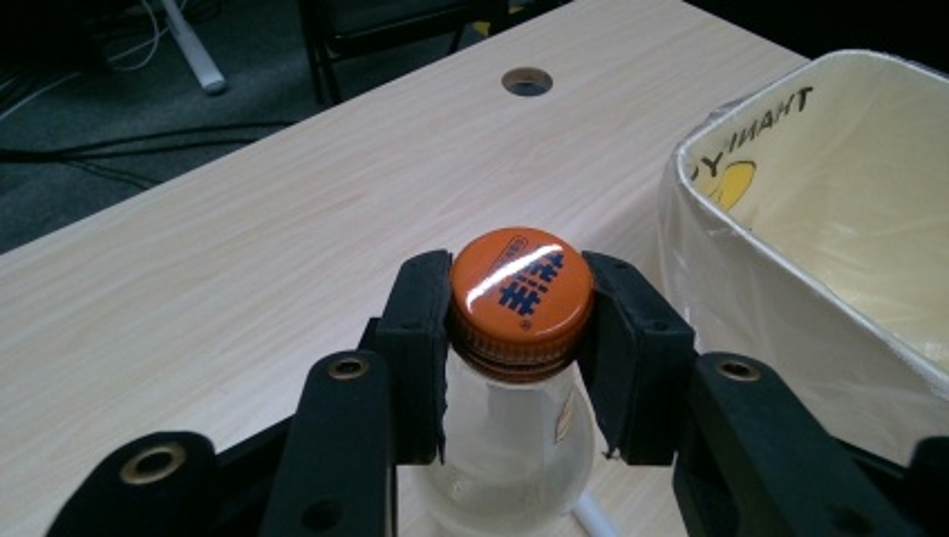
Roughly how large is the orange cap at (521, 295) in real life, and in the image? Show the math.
True span ≈ 3.1 cm
Endpoints: (521, 229), (521, 381)
Span in the image = 381 - 229 = 152 px
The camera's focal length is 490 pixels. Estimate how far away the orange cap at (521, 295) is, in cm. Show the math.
Distance from the camera = focal length * true span / span in the image = 490 * 3.1 / 152 = 10.0 cm
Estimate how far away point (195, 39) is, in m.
1.60
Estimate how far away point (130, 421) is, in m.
0.28
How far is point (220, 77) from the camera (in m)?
1.50
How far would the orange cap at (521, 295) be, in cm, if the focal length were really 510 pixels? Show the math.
Distance from the camera = focal length * true span / span in the image = 510 * 3.1 / 152 = 10.4 cm
